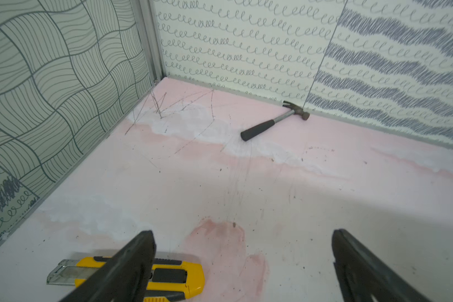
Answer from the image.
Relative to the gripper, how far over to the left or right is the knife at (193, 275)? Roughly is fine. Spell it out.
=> Left: fifty-five millimetres.
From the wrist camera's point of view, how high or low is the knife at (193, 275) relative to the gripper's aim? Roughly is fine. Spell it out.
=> Down: one hundred thirty millimetres.
